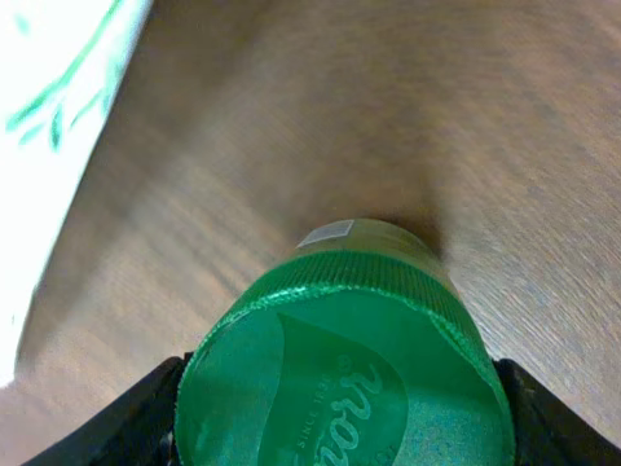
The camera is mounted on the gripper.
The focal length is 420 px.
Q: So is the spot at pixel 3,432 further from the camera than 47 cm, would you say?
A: no
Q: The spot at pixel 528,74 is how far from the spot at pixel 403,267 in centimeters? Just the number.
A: 9.4
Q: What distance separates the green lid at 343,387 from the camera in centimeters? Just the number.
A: 7.1
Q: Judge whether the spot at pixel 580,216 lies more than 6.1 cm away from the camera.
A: yes
